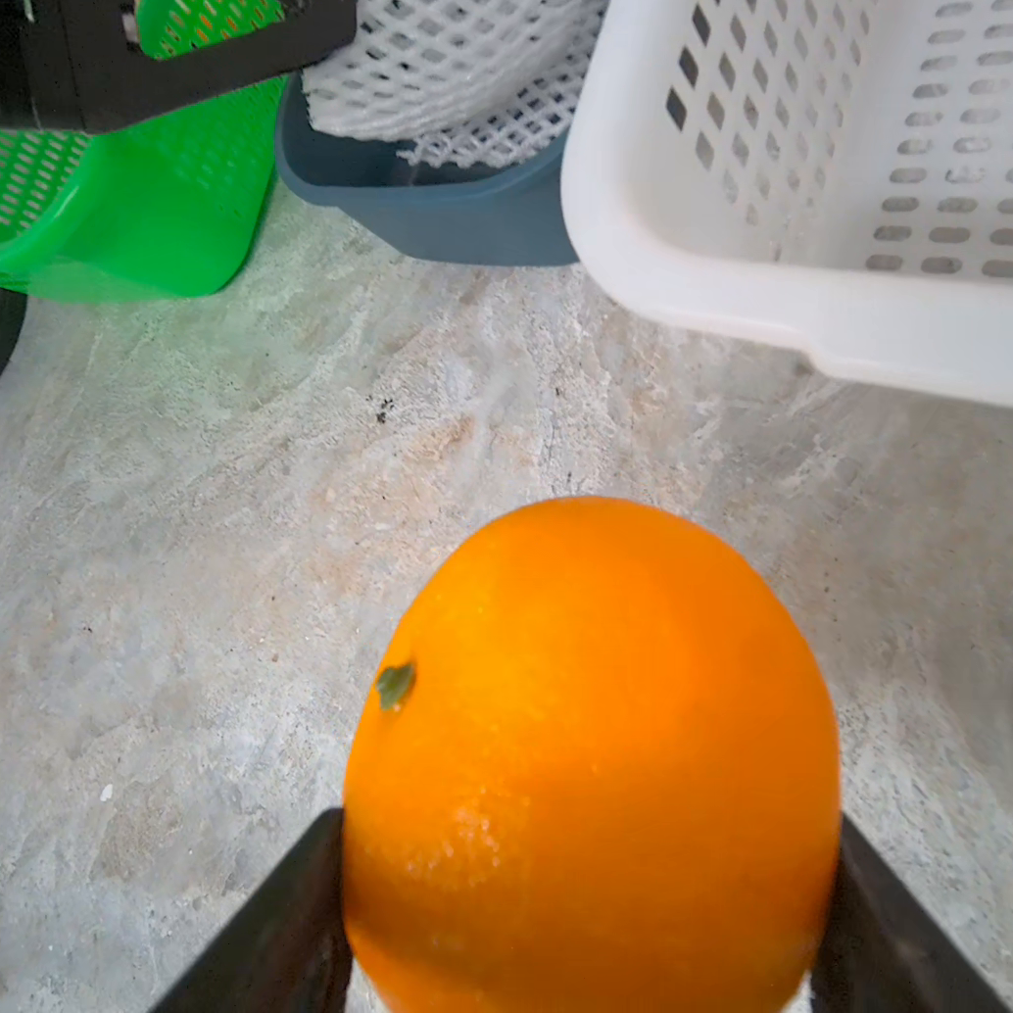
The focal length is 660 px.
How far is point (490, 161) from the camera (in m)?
0.264
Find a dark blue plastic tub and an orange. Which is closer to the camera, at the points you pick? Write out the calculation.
Dark blue plastic tub: pixel (450, 215), depth ≈ 23.0 cm
Orange: pixel (593, 786), depth ≈ 7.3 cm
Compare the depths: 7.3 < 23.0
Closer: orange
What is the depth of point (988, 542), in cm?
18.2
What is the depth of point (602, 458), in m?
0.244
